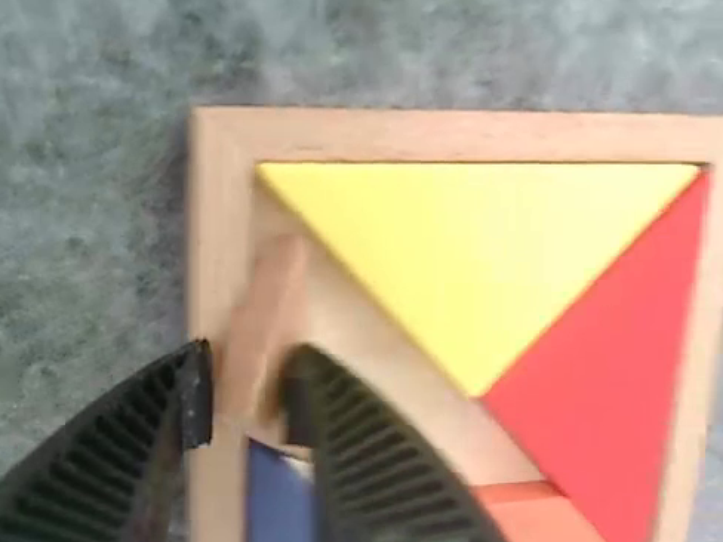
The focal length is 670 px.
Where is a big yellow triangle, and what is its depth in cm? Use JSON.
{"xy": [473, 252], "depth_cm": 13.5}
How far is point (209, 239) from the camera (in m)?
0.122
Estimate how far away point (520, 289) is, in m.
0.140
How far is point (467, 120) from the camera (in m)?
0.129
